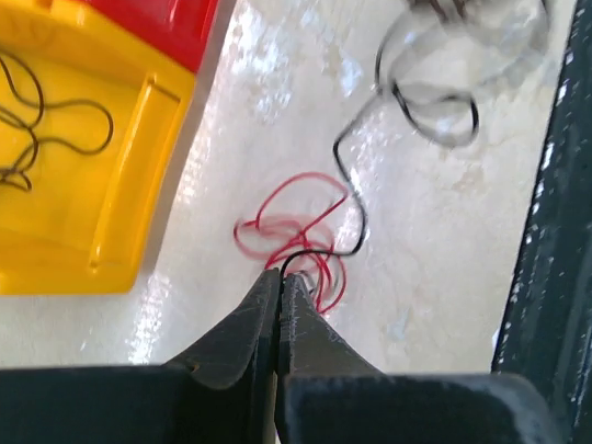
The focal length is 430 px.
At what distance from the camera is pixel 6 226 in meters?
0.24

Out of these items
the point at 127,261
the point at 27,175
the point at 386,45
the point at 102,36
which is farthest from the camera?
the point at 386,45

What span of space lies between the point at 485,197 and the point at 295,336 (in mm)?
226

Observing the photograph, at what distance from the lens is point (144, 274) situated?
0.822 feet

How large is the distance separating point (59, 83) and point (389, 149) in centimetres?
19.6

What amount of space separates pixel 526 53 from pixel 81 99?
0.924 feet

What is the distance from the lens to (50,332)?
0.804ft

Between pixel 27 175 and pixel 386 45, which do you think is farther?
pixel 386 45

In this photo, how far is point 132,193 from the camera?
0.695ft

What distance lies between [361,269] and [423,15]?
16.8cm

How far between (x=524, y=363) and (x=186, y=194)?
0.794 feet

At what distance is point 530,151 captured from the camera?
11.00 inches

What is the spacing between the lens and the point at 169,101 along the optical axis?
21.5 cm

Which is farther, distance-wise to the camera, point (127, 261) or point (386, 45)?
point (386, 45)

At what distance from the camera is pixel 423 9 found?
0.882 feet

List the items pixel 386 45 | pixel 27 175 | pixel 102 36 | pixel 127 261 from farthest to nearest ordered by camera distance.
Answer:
pixel 386 45
pixel 27 175
pixel 127 261
pixel 102 36

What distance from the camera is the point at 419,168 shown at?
10.63 inches

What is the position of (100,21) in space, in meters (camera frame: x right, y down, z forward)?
(-0.082, -0.084, 0.176)

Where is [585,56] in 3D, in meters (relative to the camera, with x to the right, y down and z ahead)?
(0.198, -0.113, 0.280)

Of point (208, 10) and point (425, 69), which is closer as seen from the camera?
point (208, 10)

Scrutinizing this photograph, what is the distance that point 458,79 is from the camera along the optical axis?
272mm

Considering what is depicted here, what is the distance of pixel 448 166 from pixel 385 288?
8.9 centimetres

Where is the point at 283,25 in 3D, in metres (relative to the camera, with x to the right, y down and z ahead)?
(-0.008, -0.120, 0.258)
